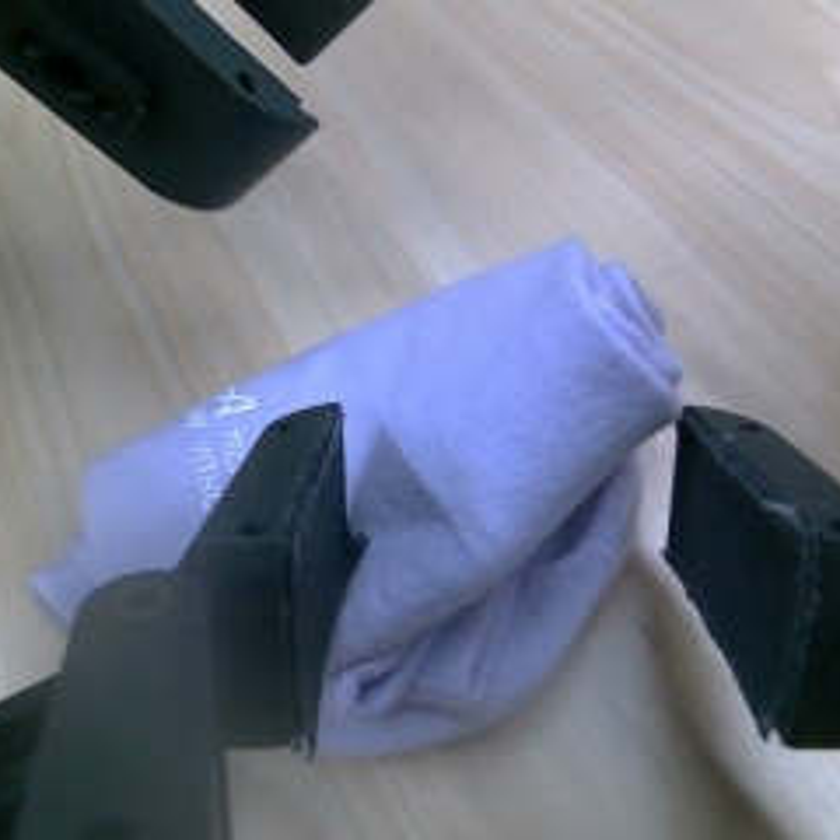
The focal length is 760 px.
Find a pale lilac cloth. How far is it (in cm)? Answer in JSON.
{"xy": [502, 386], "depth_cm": 9.0}
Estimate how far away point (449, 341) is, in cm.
9.4
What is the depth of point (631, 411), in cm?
8.5
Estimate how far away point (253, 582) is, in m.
0.066
